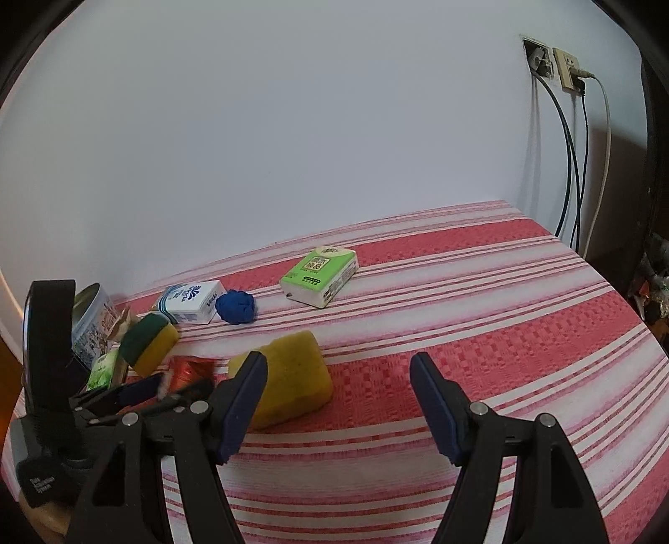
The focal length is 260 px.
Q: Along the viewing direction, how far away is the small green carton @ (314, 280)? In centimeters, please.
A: 24.0 cm
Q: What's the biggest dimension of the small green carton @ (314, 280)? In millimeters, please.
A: 74 mm
